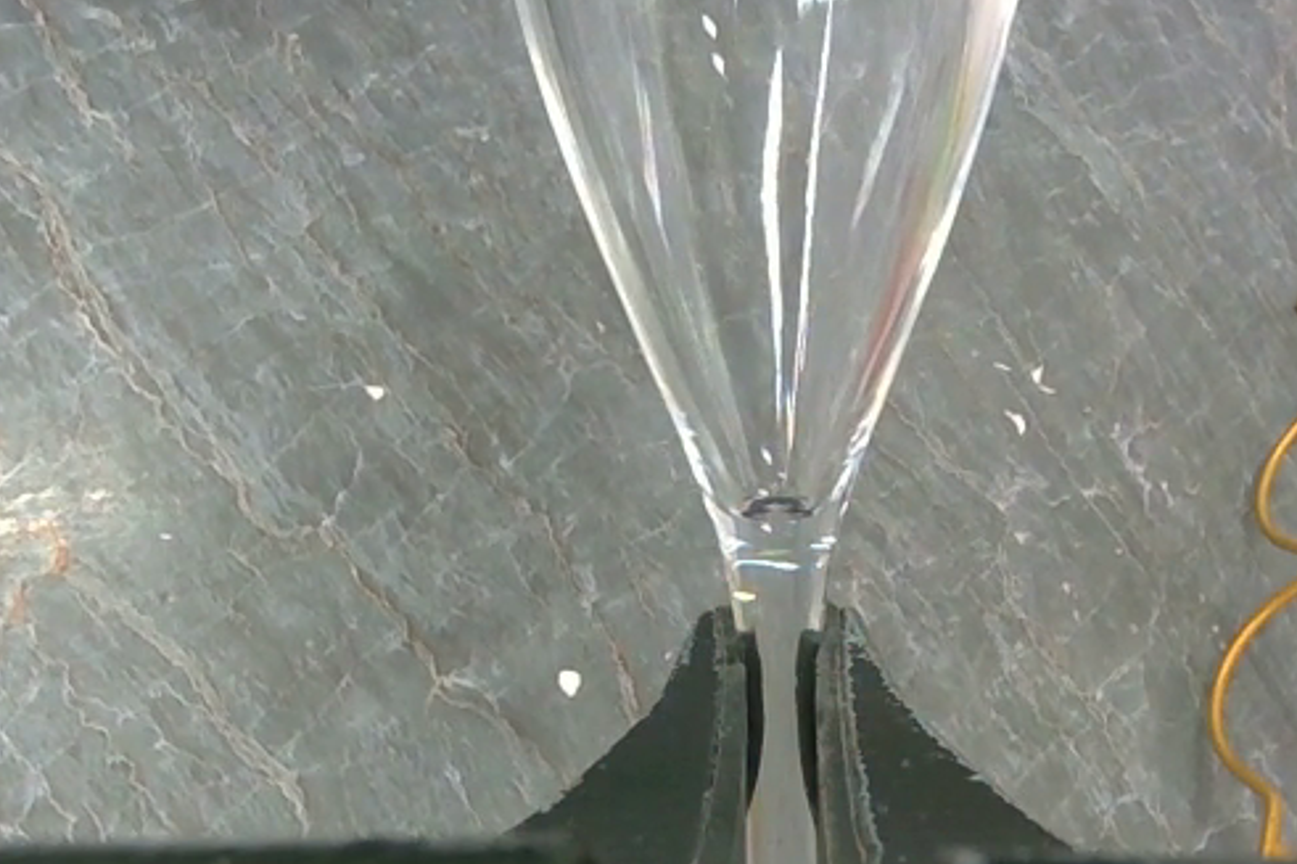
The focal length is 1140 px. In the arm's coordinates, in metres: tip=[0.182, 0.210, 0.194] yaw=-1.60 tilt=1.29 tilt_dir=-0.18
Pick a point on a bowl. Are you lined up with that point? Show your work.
Bowl: at (770, 180)
Where the gripper would land if lowered vertically: (462, 787)
Offset right in the picture ≈ -0.022 m, ignoring height (the point only appears right of the landing spot because of the viewpoint)
Offset up in the picture ≈ 0.038 m
Picture right, in the arm's axes = (cos(yaw), sin(yaw)) = (cos(-1.60), sin(-1.60)) = (-0.029, -1.000)
Picture up, in the arm's axes = (-sin(yaw), cos(yaw)) = (1.000, -0.029)
Move = offset right · picture right + offset up · picture up = -0.022 · (-0.029, -1.000) + 0.038 · (1.000, -0.029) = (0.039, 0.021) m
Goal = tip + move = (0.182, 0.210) + (0.039, 0.021) = (0.221, 0.231) m
Length of the move = √(0.039² + 0.021²) = 0.044 m
Lined up (within 0.02 m)? 0.044 ≥ 0.02, so no
